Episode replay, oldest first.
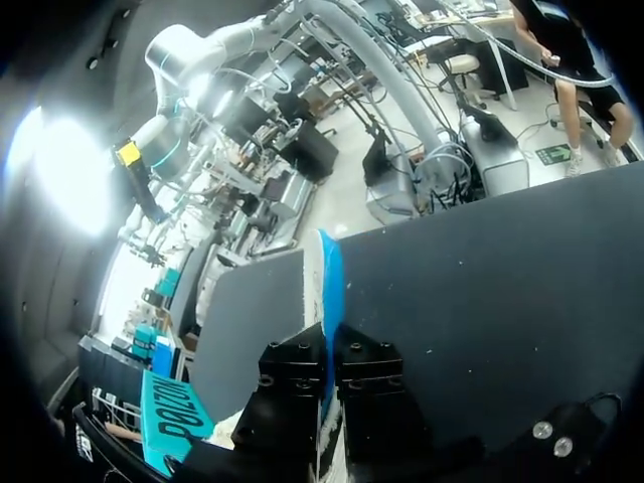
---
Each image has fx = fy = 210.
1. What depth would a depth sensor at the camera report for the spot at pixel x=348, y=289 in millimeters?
277mm
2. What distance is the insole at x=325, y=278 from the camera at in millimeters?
114mm
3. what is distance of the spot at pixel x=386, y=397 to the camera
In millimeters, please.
58mm
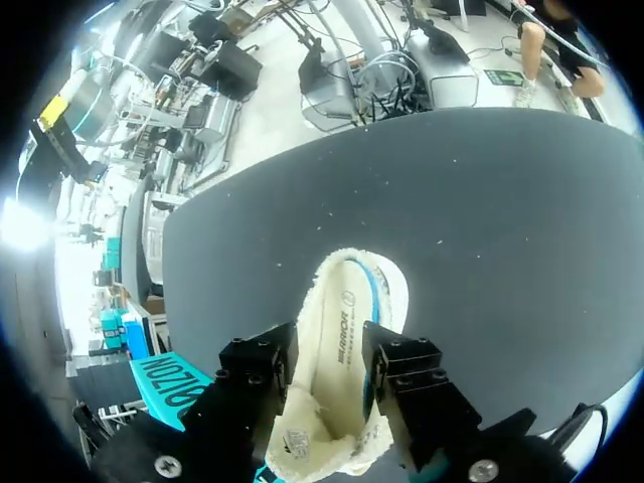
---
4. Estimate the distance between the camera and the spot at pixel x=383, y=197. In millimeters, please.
214mm
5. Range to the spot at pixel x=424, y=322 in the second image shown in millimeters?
173mm
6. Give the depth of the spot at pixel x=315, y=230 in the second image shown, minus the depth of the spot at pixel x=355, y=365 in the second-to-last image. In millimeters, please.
184mm
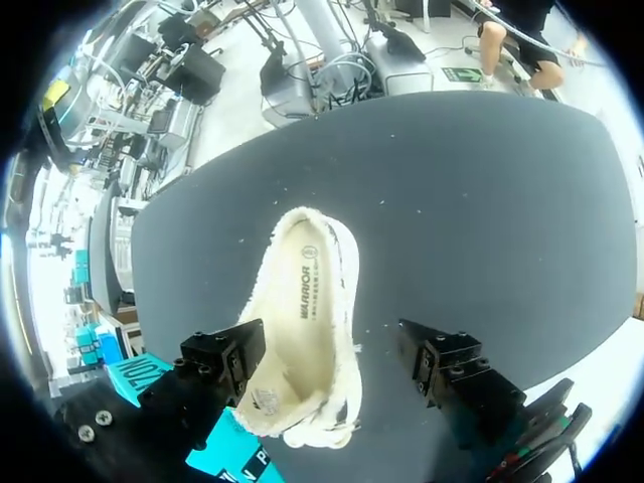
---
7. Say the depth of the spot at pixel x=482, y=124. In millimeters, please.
185mm
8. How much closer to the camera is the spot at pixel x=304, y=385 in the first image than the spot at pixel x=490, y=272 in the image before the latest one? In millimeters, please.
80mm
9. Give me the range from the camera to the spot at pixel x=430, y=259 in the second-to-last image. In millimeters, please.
181mm
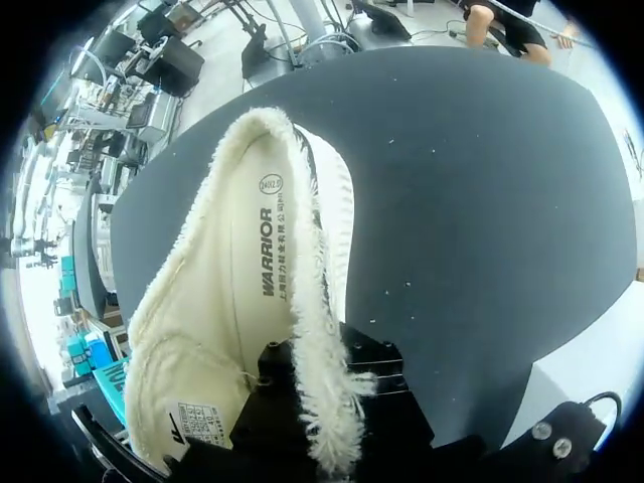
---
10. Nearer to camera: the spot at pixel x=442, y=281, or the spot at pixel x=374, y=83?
The spot at pixel x=442, y=281
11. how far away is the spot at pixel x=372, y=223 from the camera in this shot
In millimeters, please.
188mm
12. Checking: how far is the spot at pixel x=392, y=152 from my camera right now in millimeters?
186mm
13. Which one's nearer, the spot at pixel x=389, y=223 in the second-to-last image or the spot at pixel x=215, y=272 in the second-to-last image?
The spot at pixel x=389, y=223 in the second-to-last image
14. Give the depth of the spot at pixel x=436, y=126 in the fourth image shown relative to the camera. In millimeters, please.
174mm
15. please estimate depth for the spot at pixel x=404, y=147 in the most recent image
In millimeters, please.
183mm
